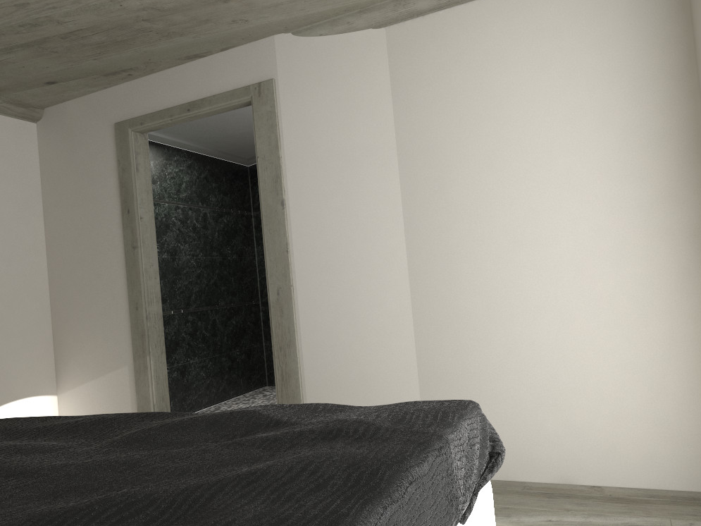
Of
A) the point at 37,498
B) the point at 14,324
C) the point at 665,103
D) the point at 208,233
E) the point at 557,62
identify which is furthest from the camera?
the point at 208,233

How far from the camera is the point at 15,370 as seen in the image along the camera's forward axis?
4.97 m

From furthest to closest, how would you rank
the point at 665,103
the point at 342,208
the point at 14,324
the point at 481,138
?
1. the point at 14,324
2. the point at 342,208
3. the point at 481,138
4. the point at 665,103

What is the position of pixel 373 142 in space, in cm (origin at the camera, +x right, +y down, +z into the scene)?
(14, -73, 374)

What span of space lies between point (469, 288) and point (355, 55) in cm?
159

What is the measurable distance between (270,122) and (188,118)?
0.75m

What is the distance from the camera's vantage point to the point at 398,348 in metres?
3.68

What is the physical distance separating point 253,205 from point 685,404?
6.13 metres

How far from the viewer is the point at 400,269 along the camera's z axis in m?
3.68

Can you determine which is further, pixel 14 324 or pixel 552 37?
pixel 14 324

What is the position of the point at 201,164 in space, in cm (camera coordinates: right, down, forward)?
(-165, -111, 724)

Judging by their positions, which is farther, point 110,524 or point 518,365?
point 518,365

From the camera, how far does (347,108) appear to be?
381cm

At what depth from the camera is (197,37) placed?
13.1 feet

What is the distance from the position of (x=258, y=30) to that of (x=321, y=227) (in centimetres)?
128

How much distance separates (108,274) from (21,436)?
9.31 feet

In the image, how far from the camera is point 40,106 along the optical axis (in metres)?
5.24

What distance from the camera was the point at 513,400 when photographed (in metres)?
3.31

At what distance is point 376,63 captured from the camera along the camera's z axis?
3733mm

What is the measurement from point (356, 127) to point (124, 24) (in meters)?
1.44

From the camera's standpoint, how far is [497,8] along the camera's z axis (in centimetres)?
332

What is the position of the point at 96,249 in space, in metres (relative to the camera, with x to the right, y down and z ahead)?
(-1.89, -0.10, 4.98)

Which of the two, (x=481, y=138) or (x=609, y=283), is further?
(x=481, y=138)
